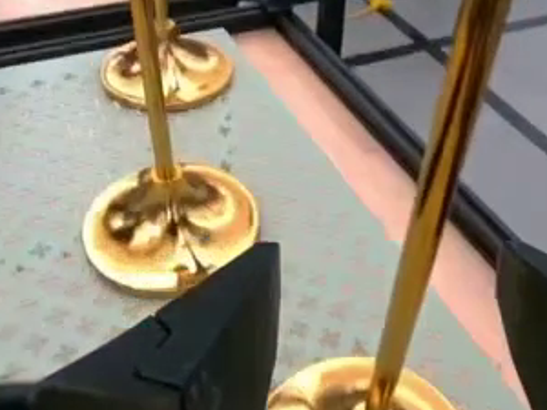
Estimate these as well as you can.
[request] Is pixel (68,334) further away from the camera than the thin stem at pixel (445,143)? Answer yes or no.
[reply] Yes.
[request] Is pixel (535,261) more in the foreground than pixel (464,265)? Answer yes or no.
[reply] Yes.
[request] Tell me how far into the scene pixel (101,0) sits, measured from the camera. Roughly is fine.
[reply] Roughly 25 inches.
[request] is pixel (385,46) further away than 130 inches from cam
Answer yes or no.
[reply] No.
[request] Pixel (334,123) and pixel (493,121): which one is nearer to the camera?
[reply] Pixel (334,123).
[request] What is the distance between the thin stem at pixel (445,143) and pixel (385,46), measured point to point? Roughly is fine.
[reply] Roughly 90 inches.
